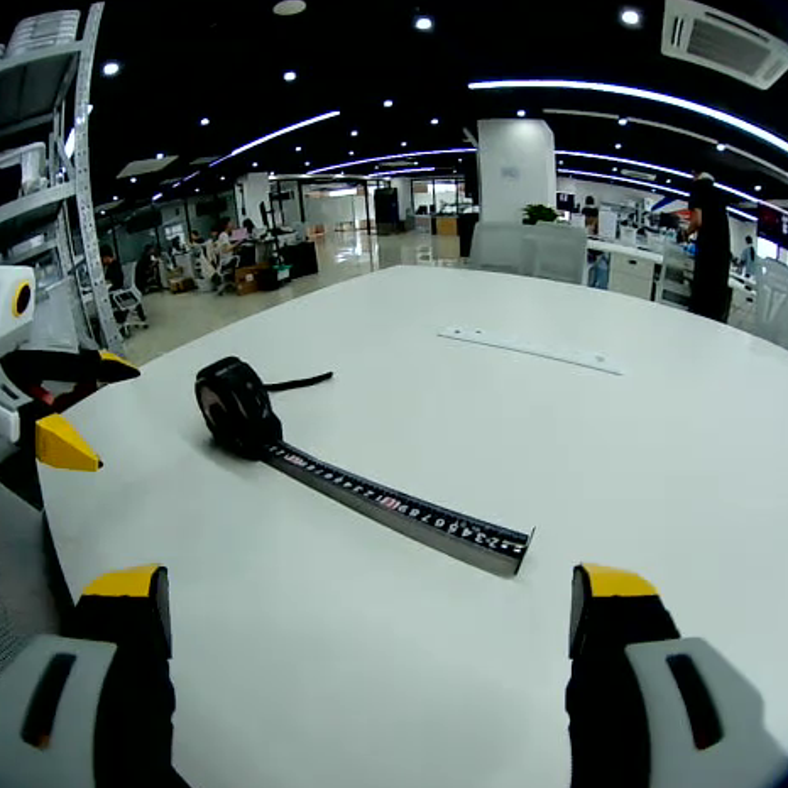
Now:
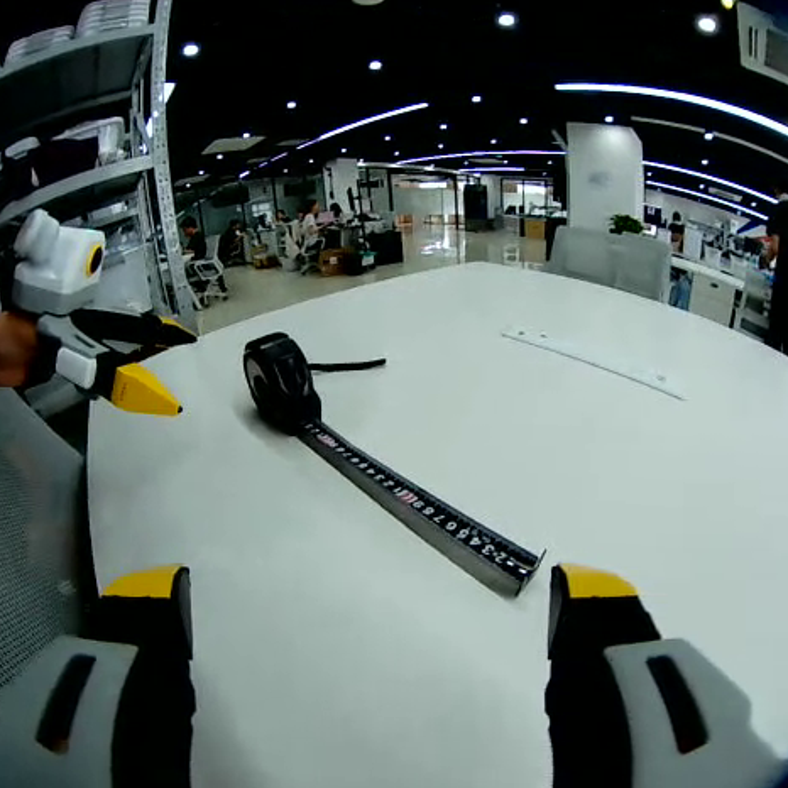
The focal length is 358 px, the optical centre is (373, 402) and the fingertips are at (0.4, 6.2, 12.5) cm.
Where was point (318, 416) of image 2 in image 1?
[280, 437]
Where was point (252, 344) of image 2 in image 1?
[205, 371]
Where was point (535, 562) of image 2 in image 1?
[526, 540]
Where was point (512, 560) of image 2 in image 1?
[505, 543]
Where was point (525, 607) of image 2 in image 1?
[526, 582]
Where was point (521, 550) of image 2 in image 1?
[512, 532]
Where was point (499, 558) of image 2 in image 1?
[493, 544]
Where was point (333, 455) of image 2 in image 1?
[305, 474]
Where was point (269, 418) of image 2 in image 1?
[228, 445]
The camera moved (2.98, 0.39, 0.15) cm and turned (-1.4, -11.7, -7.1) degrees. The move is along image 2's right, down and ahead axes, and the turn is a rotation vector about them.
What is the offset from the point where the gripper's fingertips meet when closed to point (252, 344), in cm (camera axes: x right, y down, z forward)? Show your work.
In image 1: (205, 371)
Lens distortion: too large to triangulate
Estimated depth ~ 32.3 cm
Right of the camera ~ -11.4 cm
Down from the camera ~ -5.6 cm
Offset = (right, down, depth) - fingertips = (-11.4, -5.6, 32.3) - (0.4, 6.2, 12.5) = (-11.8, -11.8, 19.8) cm
Between the fingers? no
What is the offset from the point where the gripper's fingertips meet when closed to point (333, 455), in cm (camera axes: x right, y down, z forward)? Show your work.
In image 1: (305, 474)
Lens distortion: small
With the camera's turn undone = (305, 474) rotated by (1.4, 11.7, 7.1) degrees = (371, 459)
Disparity in x = 371 - 333 = 38 px
Pixels from centre = 371 - 373 = -2 px
Depth = (focal length * move right - pixels from centre * move ahead) / disparity = (358 * 2.98 - (-2) * 0.15) / 38 = (1066.84 - (-0.3)) / 38 = 1067.14 / 38 = 28.1 cm
Right of the camera = (x - centre x) * depth / focal length = (333 - 373) * 28.1 / 358 = -3.1 cm
Down from the camera = (y - centre y) * depth / focal length = (455 - 402) * 28.1 / 358 = 4.2 cm
Offset = (right, down, depth) - fingertips = (-3.1, 4.2, 28.1) - (0.4, 6.2, 12.5) = (-3.5, -2.0, 15.6) cm
Between the fingers? no
